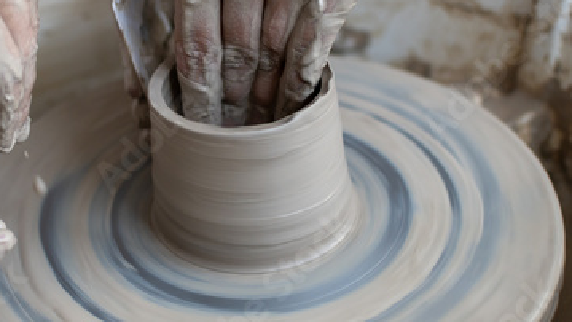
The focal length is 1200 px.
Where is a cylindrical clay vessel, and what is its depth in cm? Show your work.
Pixel: (249, 184)
Edge pixels: (153, 164), (357, 206)
Span in pixels = √((357 - 153)² + (206 - 164)²) = 208 px
Real span ≈ 9.0 cm
Depth = focal length · real span / span in pixels = 1200 · 9.0 / 208 = 51.9 cm
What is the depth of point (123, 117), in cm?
64.1
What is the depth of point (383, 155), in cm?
59.3
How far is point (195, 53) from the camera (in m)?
0.539
